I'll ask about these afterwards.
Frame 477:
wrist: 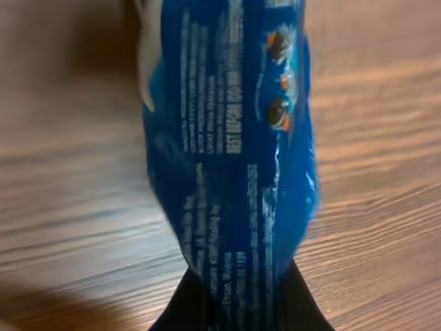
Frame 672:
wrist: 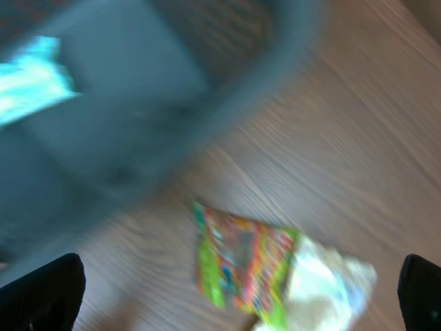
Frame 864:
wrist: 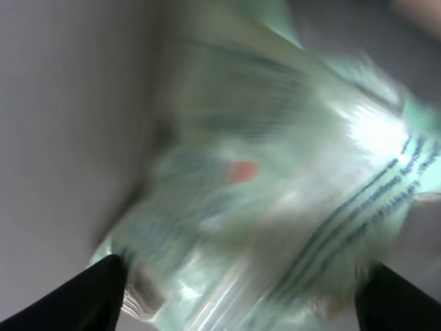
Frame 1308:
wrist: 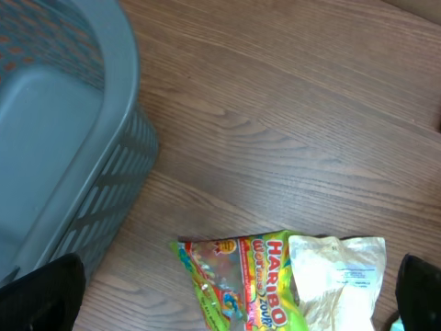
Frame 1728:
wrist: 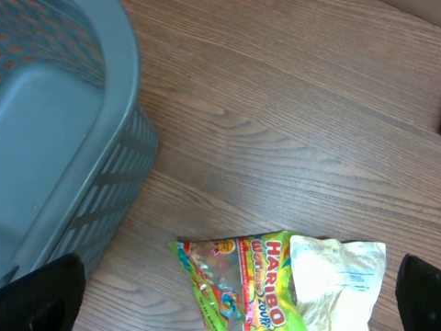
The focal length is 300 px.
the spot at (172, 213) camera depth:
43.7 cm.
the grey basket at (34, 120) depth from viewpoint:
45.3 cm.
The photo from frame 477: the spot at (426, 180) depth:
16.5 cm.
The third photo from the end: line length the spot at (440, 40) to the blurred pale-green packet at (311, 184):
7.2 cm.
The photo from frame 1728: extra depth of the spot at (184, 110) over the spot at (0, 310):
38.1 cm.
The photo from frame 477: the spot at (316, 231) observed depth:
16.4 cm.
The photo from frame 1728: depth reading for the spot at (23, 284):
7.4 cm.
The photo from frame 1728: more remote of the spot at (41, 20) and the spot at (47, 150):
The spot at (47, 150).
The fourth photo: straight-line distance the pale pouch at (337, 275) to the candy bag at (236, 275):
13.0 cm.
